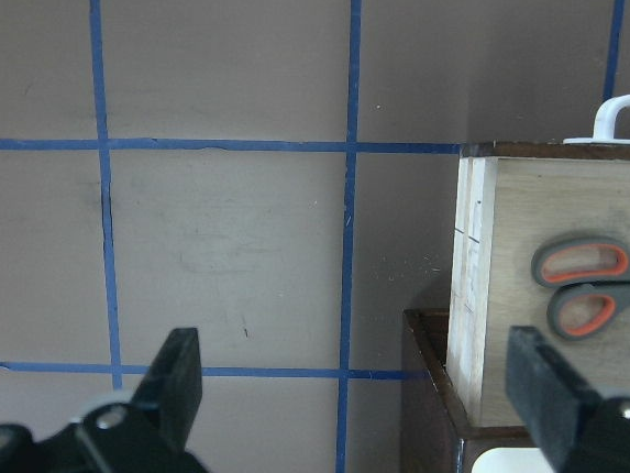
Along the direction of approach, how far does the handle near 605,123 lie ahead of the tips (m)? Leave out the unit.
0.292
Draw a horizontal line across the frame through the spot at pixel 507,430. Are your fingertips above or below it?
above
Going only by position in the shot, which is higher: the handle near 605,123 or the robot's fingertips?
the handle near 605,123
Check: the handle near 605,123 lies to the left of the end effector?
no
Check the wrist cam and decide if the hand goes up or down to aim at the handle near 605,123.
up
